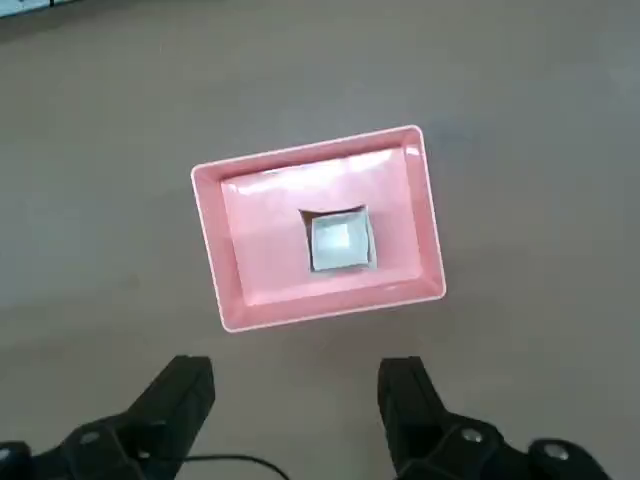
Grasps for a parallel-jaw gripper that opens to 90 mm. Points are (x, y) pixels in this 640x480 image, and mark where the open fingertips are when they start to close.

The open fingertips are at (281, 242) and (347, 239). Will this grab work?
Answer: No

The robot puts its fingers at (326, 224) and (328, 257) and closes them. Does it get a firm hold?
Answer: No

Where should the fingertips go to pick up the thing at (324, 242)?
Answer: [[341, 203], [343, 270]]

